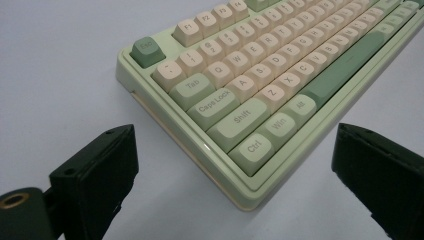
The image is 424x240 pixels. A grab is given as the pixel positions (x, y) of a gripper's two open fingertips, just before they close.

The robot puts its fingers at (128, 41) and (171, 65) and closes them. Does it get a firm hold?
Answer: No

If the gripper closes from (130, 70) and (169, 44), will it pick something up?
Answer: Yes

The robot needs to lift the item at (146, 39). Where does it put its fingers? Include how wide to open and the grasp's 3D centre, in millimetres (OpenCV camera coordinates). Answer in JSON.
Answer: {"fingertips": [[120, 69], [170, 40]], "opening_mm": 45, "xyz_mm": [-47, -48, 157]}

